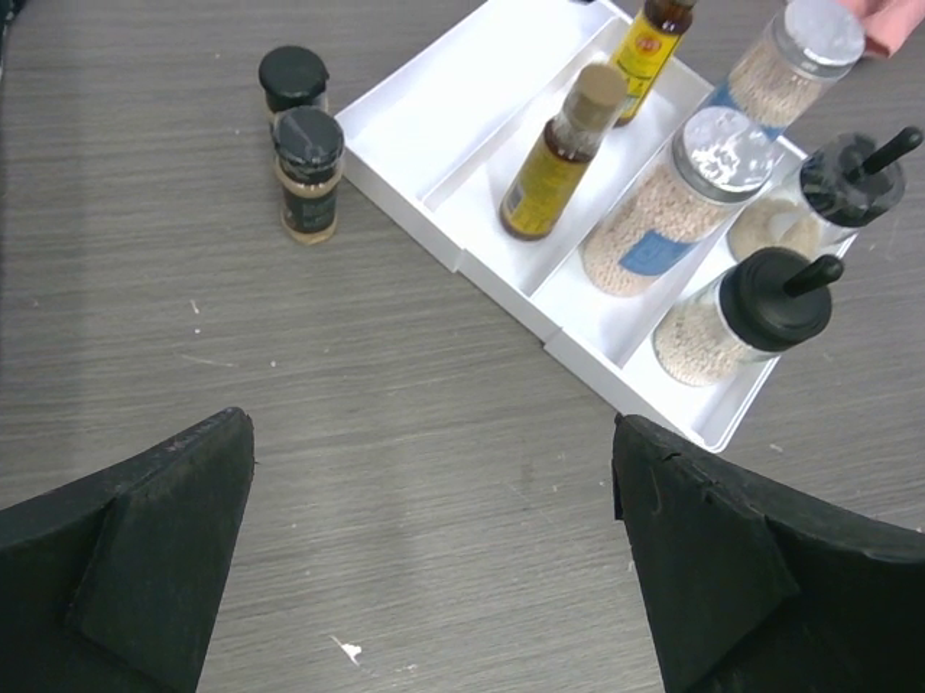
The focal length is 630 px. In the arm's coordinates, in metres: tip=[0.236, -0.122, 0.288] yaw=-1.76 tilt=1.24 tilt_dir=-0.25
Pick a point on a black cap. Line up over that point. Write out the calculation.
Black cap: pixel (776, 302)
Spot straight below the gripper: (359, 527)
Gap right in the image ≈ 0.231 m
Gap up in the image ≈ 0.123 m
Image right, in the arm's axes = (cos(yaw), sin(yaw)) = (cos(-1.76), sin(-1.76)) = (-0.188, -0.982)
Image up, in the arm's axes = (-sin(yaw), cos(yaw)) = (0.982, -0.188)
Move = gap right × image right + gap up × image up = 0.231 × (-0.188, -0.982) + 0.123 × (0.982, -0.188) = (0.077, -0.250) m
Target = tip + move = (0.236, -0.122) + (0.077, -0.250) = (0.313, -0.372) m
Length of the move = √(0.077² + (-0.250)²) = 0.262 m
Lined up to begin with (within 0.02 m)? 0.262 ≥ 0.02, so no
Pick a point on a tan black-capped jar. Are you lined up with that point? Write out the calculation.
Tan black-capped jar: pixel (308, 136)
Spot straight below the gripper: (359, 527)
Gap right in the image ≈ -0.048 m
Gap up in the image ≈ 0.208 m
Image right, in the arm's axes = (cos(yaw), sin(yaw)) = (cos(-1.76), sin(-1.76)) = (-0.188, -0.982)
Image up, in the arm's axes = (-sin(yaw), cos(yaw)) = (0.982, -0.188)
Move = gap right × image right + gap up × image up = -0.048 × (-0.188, -0.982) + 0.208 × (0.982, -0.188) = (0.213, 0.008) m
Target = tip + move = (0.236, -0.122) + (0.213, 0.008) = (0.449, -0.114) m
Length of the move = √(0.213² + 0.008²) = 0.213 m
Lined up (within 0.02 m)? 0.213 ≥ 0.02, so no
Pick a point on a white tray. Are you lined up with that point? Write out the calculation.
White tray: pixel (444, 126)
Spot straight below the gripper: (359, 527)
Gap right in the image ≈ 0.050 m
Gap up in the image ≈ 0.311 m
Image right, in the arm's axes = (cos(yaw), sin(yaw)) = (cos(-1.76), sin(-1.76)) = (-0.188, -0.982)
Image up, in the arm's axes = (-sin(yaw), cos(yaw)) = (0.982, -0.188)
Move = gap right × image right + gap up × image up = 0.050 × (-0.188, -0.982) + 0.311 × (0.982, -0.188) = (0.296, -0.108) m
Target = tip + move = (0.236, -0.122) + (0.296, -0.108) = (0.532, -0.230) m
Length of the move = √(0.296² + (-0.108)²) = 0.315 m
Lined up (within 0.02 m)? 0.315 ≥ 0.02, so no
